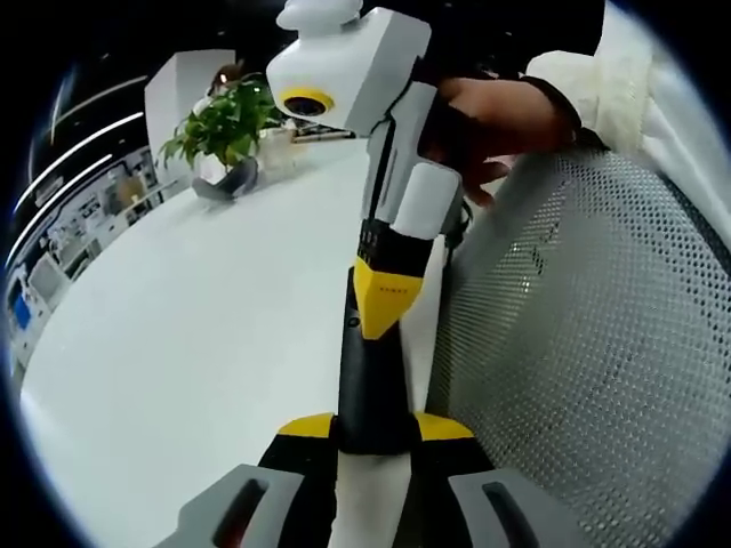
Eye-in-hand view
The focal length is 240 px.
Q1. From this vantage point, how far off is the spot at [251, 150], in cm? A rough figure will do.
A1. Its depth is about 45 centimetres.

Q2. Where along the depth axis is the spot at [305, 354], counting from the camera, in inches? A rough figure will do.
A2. Estimated at 6 inches.

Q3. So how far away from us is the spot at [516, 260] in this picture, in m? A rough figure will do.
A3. Looks like 0.13 metres.

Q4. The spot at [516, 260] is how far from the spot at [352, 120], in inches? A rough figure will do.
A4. They're about 5 inches apart.

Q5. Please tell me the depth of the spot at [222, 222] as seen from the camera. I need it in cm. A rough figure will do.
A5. It's 36 centimetres away.

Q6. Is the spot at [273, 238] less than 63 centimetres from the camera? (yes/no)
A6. yes

